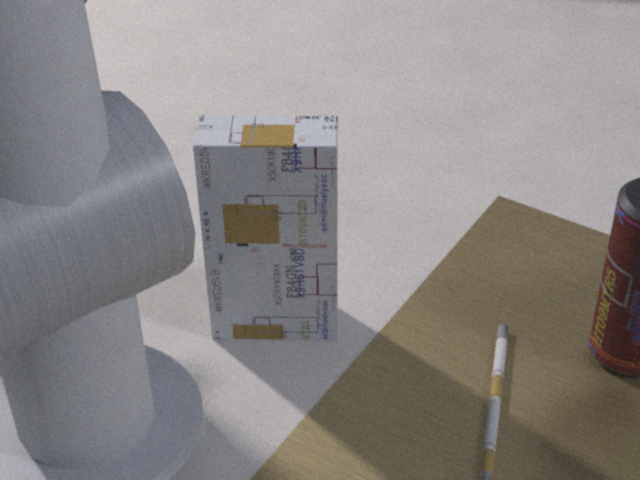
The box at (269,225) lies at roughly 71cm from the camera.
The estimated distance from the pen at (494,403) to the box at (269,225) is 19cm.
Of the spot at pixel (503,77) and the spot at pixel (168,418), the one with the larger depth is the spot at pixel (503,77).
